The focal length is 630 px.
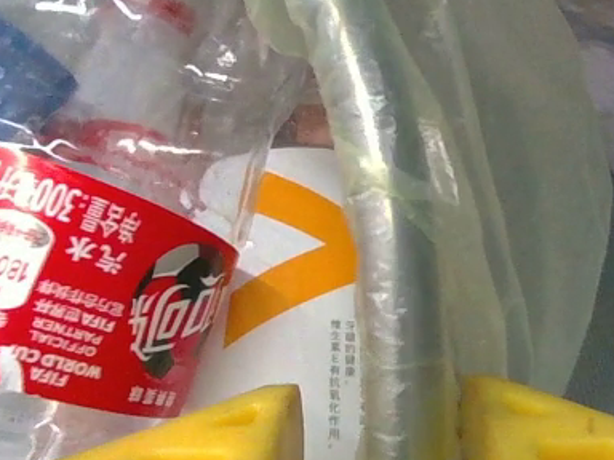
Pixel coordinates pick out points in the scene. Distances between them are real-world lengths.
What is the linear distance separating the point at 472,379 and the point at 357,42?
5.1cm

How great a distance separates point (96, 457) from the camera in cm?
7.4

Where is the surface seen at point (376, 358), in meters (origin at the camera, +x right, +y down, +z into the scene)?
(0.009, 0.016, 0.077)

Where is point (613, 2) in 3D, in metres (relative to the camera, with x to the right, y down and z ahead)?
(0.168, -0.125, 0.317)

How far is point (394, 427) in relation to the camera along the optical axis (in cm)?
7.6

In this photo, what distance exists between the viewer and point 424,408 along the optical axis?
7.6 centimetres

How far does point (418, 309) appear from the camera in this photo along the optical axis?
0.076m

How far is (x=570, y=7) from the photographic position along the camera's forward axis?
33.3cm

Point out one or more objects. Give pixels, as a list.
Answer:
- red-labelled bottle [37,270]

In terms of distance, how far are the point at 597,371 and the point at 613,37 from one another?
0.180 meters

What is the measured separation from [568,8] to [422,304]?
12.60 inches

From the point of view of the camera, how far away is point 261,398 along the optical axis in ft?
0.284

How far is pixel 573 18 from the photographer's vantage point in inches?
13.04

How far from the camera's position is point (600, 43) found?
32.2cm
